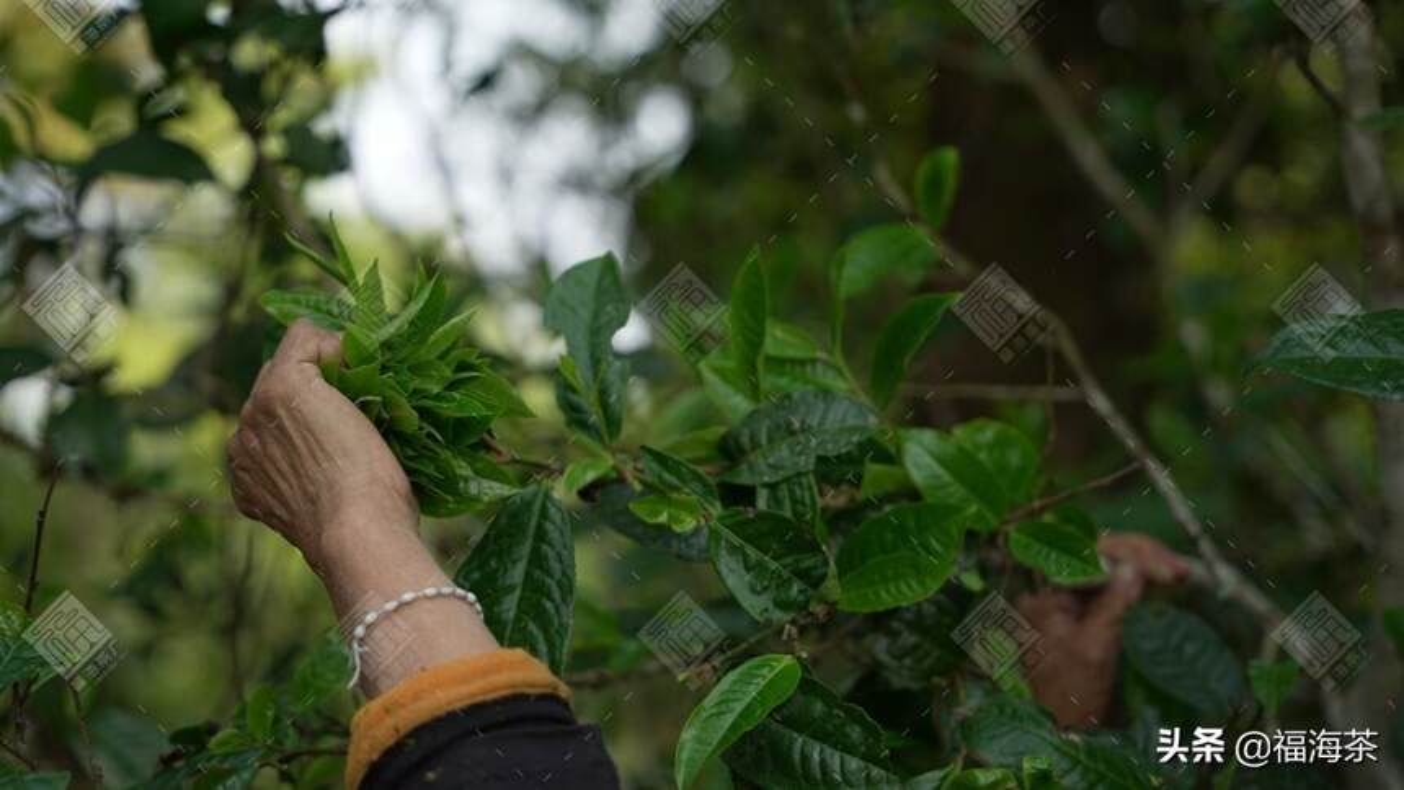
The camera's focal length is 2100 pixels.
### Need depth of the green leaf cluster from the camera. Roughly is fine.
Close to 1.03 m.

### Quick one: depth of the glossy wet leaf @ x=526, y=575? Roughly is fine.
Estimated at 1.05 m.

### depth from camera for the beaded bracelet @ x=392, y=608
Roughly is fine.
I'd say 0.96 m.

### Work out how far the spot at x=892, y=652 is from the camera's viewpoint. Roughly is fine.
Estimated at 1.19 m.

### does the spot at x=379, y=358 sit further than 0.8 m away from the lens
yes

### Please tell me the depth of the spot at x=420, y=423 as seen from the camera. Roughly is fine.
Roughly 1.03 m from the viewpoint.

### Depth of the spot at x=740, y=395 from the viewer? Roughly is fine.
Estimated at 1.17 m.

